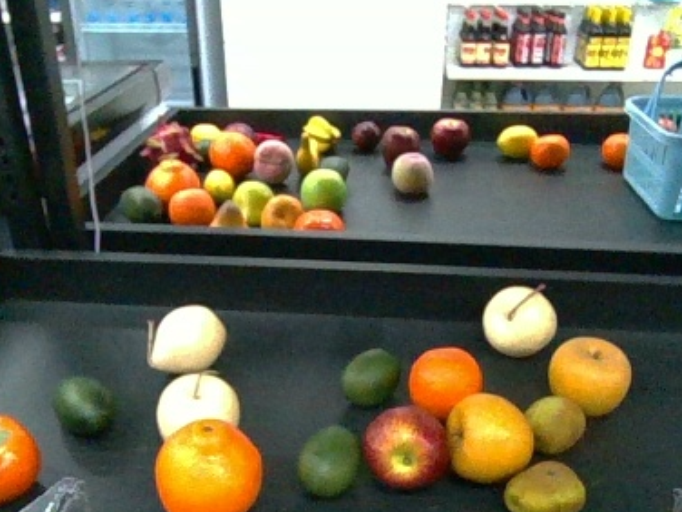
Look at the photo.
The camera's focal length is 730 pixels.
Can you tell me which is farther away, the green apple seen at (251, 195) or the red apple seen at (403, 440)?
The green apple sits farther back.
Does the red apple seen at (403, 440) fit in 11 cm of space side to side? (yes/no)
Yes
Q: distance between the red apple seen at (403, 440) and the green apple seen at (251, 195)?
Somewhere around 71.8 cm.
